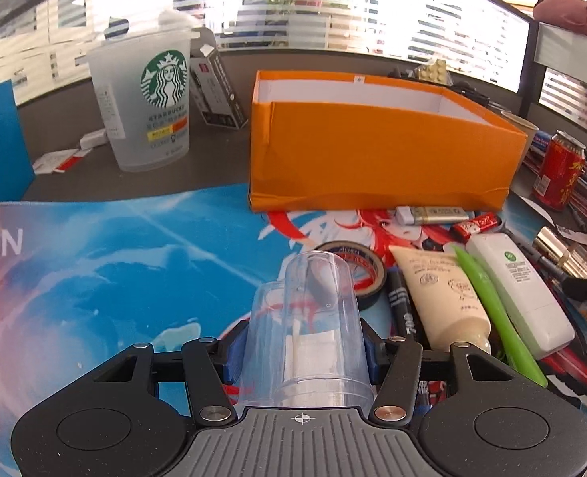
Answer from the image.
The z-distance from the camera to the white bottle near [519, 293] is 17.9 centimetres.
The open orange box near [367, 146] appears at a camera distance of 23.7 centimetres.
Along the camera's viewing axis, pixel [299, 365] is 9.0 centimetres out.
From the viewpoint of this photo, the tape roll near [363, 266] is 21.5 centimetres away.
From where the picture was taken, the black marker near [403, 309] is about 17.5 centimetres away.
Looking through the camera, the cream tube near [442, 297] is about 16.1 centimetres away.
Comparing how far pixel [203, 404] and pixel [261, 194] are from the camera, the farther is pixel [261, 194].
